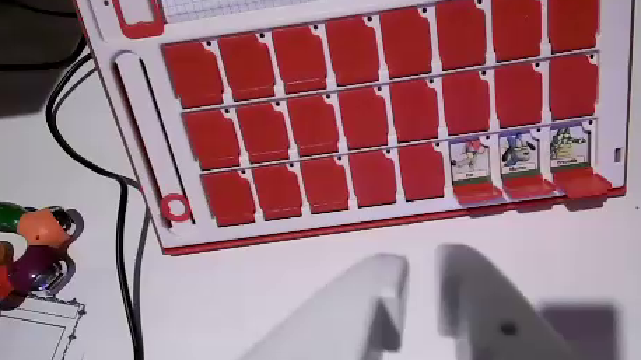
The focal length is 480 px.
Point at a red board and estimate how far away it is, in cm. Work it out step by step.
Pixel: (212, 129)
Opposite edges: (205, 111), (221, 166)
Apparent size = √((221 − 205)² + (166 − 111)²) = 57 px
Physical size ≈ 3.4 cm
Depth = focal length × physical size / apparent size = 480 × 3.4 / 57 = 28.6 cm
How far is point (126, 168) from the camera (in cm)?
36.4
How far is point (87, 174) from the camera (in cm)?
36.6
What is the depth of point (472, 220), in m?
0.322
